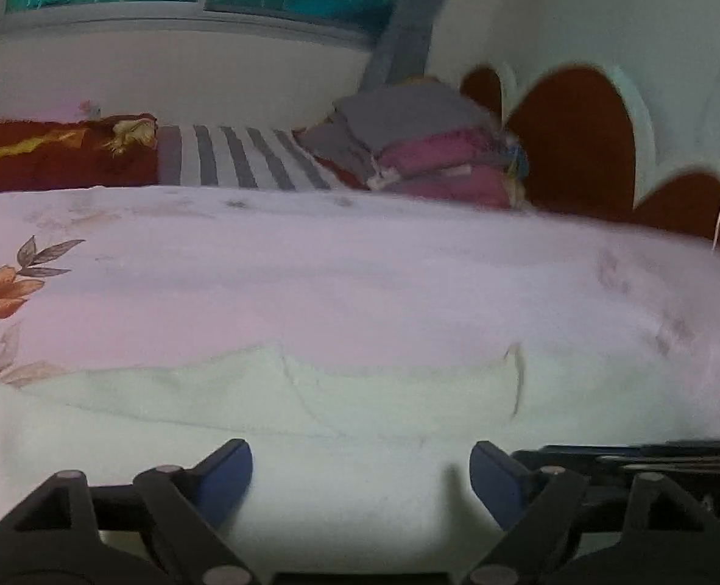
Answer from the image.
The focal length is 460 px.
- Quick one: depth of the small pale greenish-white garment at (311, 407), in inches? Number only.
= 7.5
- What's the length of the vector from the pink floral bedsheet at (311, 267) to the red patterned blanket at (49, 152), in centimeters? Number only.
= 94.4
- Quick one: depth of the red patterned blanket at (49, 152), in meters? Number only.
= 0.843
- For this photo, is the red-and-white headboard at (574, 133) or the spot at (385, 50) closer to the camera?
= red-and-white headboard at (574, 133)
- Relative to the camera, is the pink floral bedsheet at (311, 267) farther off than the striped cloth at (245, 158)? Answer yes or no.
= no
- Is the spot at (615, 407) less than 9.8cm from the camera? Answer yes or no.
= no
